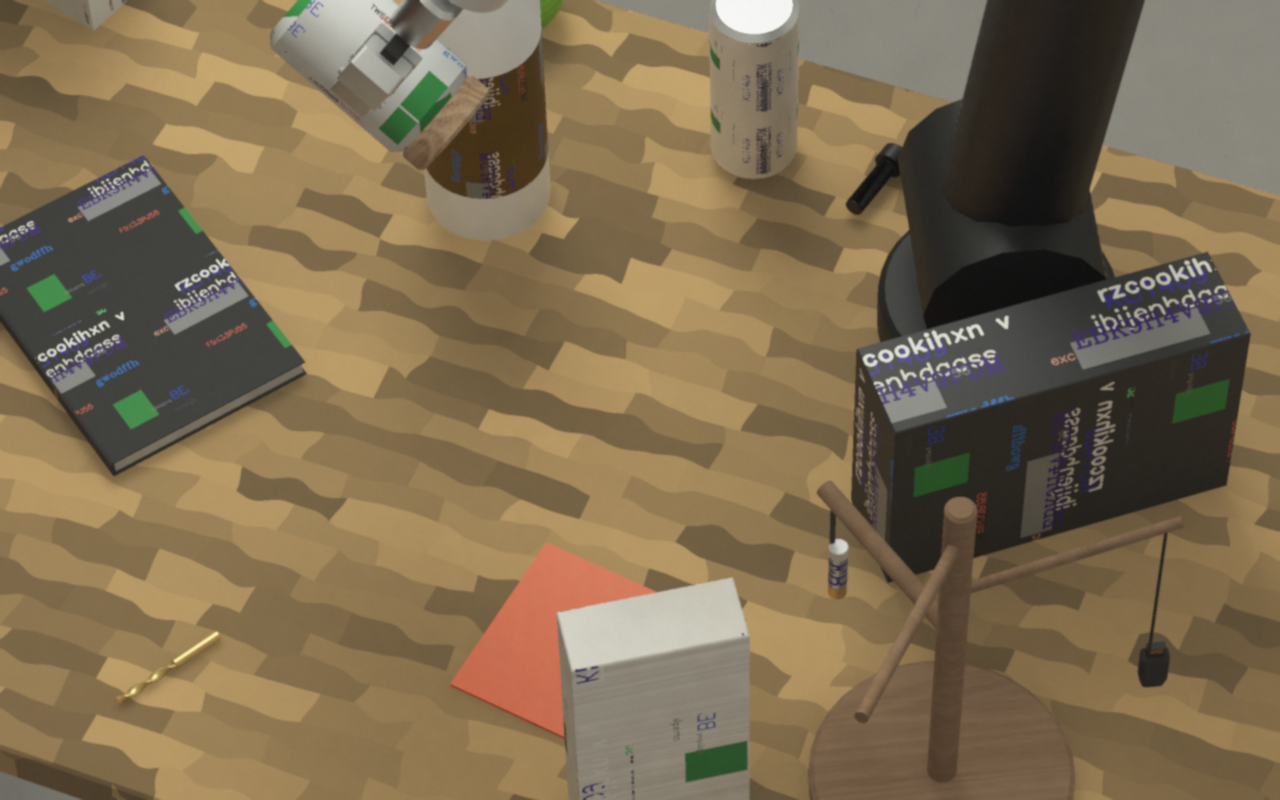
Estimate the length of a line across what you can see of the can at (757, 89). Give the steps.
Real size ≈ 5.2 cm
Opposite edges: (710, 89), (797, 89)
Apparent size = 797 − 710 = 87 px
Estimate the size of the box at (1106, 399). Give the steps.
Real size ≈ 23.0 cm
Opposite edges: (852, 471), (1246, 361)
Apparent size = √((1246 − 852)² + (471 − 361)²) = 409 px
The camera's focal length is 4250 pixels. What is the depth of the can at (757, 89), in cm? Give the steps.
Depth = focal length × real size ÷ apparent size = 4250 × 5.2 ÷ 87 = 254.0 cm
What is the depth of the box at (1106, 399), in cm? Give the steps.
Depth = focal length × real size ÷ apparent size = 4250 × 23.0 ÷ 409 = 239.0 cm
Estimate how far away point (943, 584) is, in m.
2.178
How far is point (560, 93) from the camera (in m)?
2.646
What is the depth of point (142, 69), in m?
2.664
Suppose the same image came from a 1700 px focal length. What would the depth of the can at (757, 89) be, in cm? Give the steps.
Depth = focal length × real size ÷ apparent size = 1700 × 5.2 ÷ 87 = 101.6 cm
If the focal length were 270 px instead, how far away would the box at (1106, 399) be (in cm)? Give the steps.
Depth = focal length × real size ÷ apparent size = 270 × 23.0 ÷ 409 = 15.2 cm
